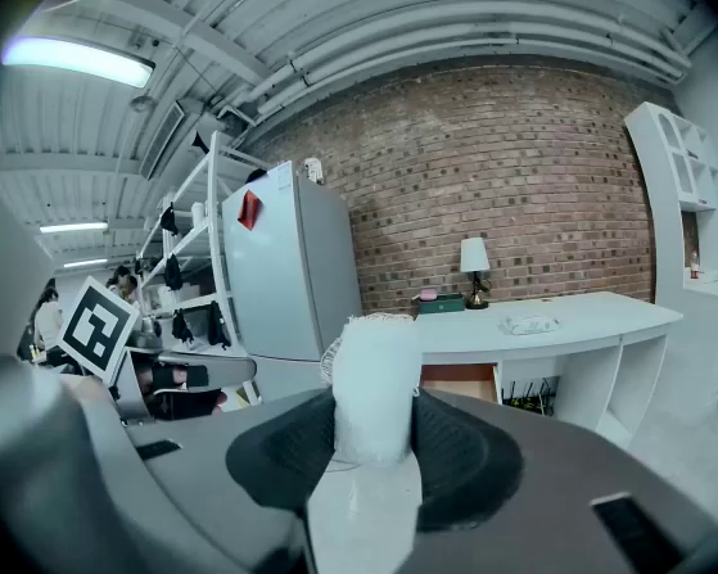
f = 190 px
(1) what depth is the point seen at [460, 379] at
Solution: Approx. 72.5 cm
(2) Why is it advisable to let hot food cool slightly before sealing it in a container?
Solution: Letting it cool slightly reduces the steam that would otherwise condense inside the container and make the food soggy.
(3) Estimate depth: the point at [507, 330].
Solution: Approx. 62.6 cm
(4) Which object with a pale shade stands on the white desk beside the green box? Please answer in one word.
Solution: Lamp
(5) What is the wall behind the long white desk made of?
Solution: Exposed brick
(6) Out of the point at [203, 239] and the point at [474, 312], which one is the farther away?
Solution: The point at [203, 239]
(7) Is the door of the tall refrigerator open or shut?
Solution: The refrigerator door is shut.
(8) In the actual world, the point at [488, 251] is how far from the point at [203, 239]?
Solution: Approx. 190.6 cm
